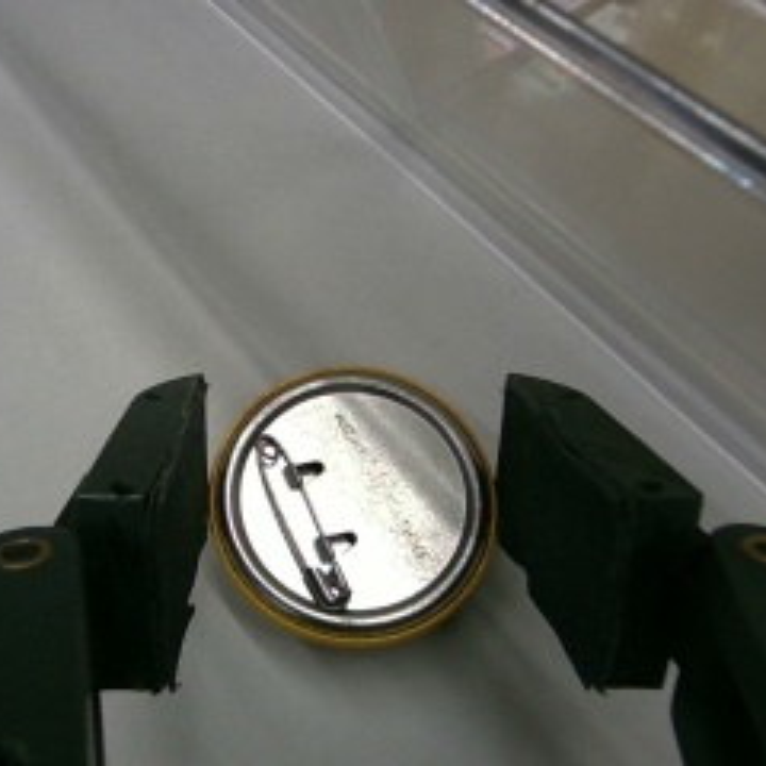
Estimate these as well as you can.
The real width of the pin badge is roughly 4 centimeters.
